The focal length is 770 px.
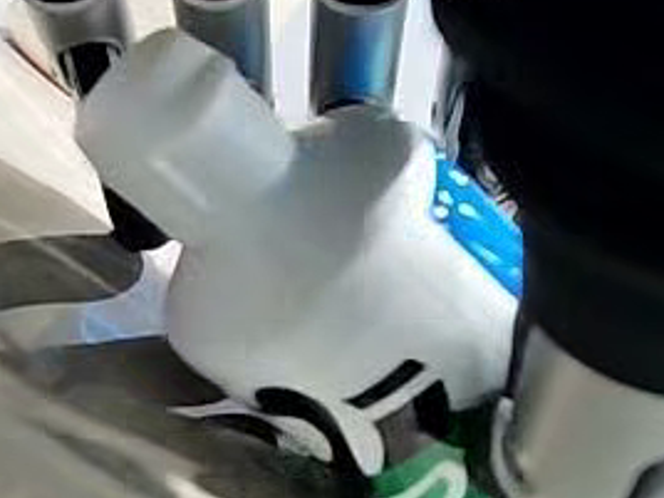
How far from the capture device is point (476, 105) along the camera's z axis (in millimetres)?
70

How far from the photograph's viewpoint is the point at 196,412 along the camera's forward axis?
4.11 inches

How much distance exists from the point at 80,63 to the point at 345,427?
8.5cm

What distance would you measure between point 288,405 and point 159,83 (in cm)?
4.4

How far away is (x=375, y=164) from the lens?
0.307 feet

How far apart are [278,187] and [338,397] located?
2.7 cm

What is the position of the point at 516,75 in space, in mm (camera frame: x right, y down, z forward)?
(15, -14, 62)

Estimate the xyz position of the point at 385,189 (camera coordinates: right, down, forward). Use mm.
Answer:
(6, -7, 92)

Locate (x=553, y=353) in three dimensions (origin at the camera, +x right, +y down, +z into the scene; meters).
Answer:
(0.023, 0.011, 0.081)

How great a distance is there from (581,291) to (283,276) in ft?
0.114

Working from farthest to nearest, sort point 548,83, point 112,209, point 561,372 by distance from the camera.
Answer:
point 112,209
point 561,372
point 548,83

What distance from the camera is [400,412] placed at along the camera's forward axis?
9.6cm

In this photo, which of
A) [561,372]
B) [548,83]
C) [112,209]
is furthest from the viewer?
[112,209]

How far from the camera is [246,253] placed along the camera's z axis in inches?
3.55

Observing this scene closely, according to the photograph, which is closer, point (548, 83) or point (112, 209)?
point (548, 83)

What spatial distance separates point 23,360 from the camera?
8.6 cm

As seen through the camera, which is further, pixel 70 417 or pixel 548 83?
pixel 70 417

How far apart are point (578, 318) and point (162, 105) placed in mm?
52

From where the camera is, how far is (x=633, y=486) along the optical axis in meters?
0.090

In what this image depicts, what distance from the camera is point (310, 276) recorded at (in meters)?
0.090

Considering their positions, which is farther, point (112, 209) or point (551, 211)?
point (112, 209)

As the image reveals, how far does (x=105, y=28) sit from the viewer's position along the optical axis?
5.27 inches
